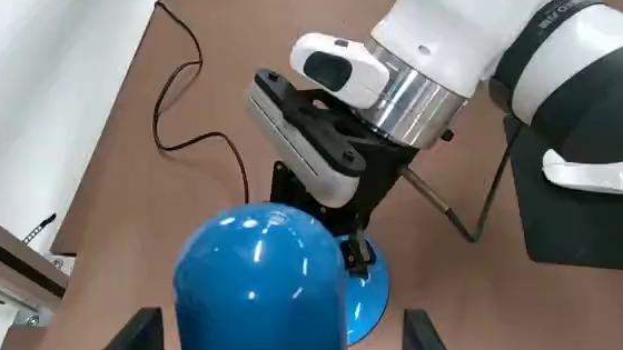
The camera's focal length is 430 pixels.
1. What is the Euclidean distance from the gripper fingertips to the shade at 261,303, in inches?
About 1.4 in
